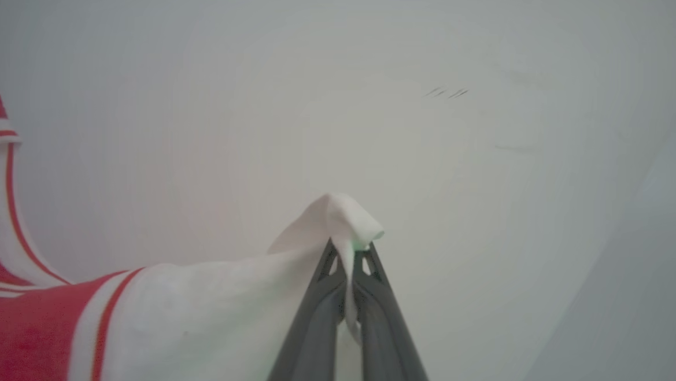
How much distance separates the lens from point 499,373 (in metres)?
0.25

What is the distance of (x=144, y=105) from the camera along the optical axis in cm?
30.3

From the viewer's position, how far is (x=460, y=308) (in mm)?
261

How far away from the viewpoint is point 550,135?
0.990 ft

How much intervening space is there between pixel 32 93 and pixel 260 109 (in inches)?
9.62

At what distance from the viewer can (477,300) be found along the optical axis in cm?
26.2

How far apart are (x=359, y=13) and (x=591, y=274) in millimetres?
370

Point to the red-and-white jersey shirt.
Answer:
(208, 316)

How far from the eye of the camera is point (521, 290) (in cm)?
26.2

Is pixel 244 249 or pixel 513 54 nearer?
pixel 244 249

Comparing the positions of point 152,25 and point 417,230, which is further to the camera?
point 152,25

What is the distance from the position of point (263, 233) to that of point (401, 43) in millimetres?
254

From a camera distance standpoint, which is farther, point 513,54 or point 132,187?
point 513,54

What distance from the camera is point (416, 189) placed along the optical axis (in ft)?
0.94

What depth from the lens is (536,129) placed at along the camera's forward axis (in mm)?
303

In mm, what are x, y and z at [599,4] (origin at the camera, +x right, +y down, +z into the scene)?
(329, -234, 344)

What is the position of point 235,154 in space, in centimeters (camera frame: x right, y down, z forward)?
(-10.3, -3.6, 29.3)

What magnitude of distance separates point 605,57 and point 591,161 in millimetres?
140
